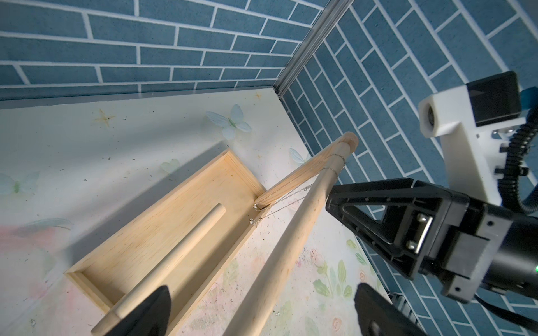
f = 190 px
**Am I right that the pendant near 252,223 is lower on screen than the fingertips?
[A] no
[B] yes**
A

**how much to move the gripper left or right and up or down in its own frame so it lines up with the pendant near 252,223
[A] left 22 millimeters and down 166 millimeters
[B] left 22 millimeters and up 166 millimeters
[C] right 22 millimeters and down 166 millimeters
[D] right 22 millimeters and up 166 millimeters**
A

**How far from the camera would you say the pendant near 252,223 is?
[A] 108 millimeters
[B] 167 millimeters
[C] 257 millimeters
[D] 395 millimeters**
D

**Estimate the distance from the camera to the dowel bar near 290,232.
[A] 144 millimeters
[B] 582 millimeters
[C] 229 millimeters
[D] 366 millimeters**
A

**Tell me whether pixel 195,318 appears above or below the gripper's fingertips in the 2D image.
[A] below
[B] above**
A

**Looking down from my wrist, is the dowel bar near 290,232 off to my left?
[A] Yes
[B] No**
B

